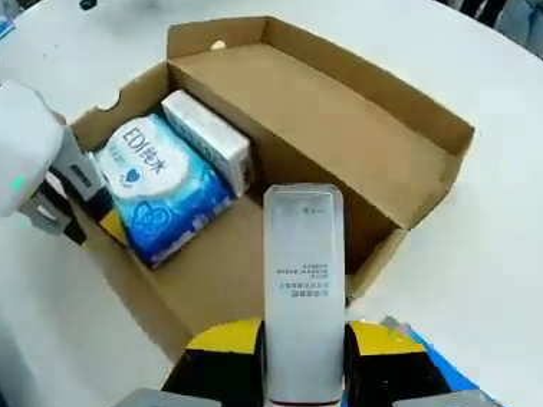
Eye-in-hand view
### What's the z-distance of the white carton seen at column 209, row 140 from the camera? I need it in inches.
10

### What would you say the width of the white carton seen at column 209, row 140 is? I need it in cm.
4

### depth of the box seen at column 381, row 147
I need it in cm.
25

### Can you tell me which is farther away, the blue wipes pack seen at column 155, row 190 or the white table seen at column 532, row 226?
white table

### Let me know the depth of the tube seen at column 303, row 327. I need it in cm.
10

